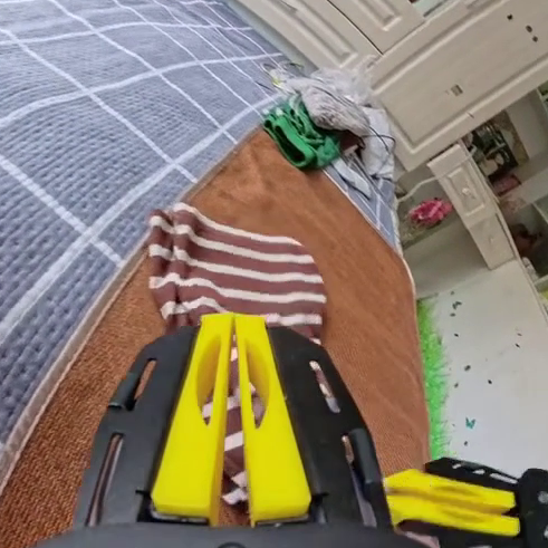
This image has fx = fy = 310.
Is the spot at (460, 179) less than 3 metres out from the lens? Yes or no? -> Yes.
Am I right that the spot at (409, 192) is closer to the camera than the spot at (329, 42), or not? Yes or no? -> No.
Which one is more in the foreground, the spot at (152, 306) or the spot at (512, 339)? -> The spot at (152, 306).
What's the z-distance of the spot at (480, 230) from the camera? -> 2.01 metres.
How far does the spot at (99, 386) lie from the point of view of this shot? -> 0.27 metres.
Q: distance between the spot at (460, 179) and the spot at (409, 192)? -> 0.35 metres.
